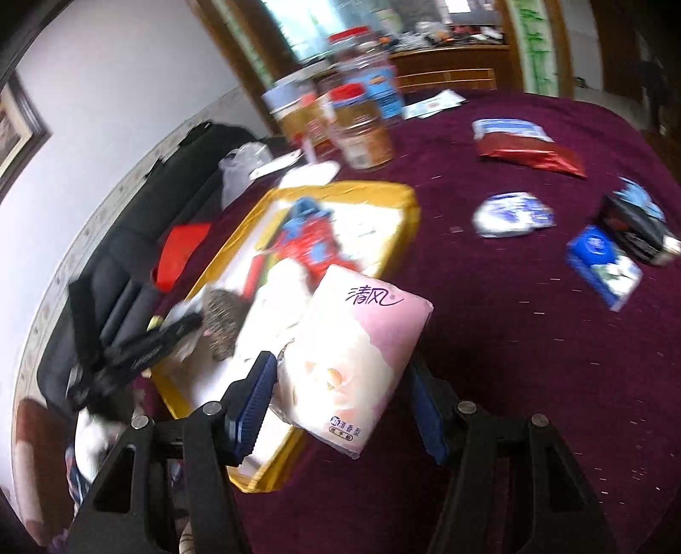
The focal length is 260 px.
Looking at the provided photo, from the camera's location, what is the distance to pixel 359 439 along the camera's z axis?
9.3cm

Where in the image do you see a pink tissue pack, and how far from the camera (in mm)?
(362, 354), 102 mm

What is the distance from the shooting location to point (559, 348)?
14.8 centimetres

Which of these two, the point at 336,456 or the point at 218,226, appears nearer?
the point at 336,456

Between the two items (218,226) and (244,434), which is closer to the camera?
(244,434)

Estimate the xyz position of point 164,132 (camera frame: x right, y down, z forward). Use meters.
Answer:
(-0.998, -0.882, 1.046)

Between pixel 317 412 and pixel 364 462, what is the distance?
4.21 inches

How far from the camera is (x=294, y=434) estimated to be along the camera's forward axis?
0.162 metres

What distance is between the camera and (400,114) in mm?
441

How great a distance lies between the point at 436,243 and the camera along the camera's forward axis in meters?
0.252

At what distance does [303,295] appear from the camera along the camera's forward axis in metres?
0.242

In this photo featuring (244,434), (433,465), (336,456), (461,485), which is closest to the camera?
(461,485)

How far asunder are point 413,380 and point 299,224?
230 millimetres

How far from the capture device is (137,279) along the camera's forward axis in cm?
89.0

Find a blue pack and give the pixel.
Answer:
(605,264)

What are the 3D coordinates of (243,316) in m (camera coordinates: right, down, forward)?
(-0.099, 0.030, 0.256)

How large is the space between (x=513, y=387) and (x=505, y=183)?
24.8 cm

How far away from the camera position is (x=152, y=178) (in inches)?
39.66

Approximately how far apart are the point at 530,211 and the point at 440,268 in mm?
116
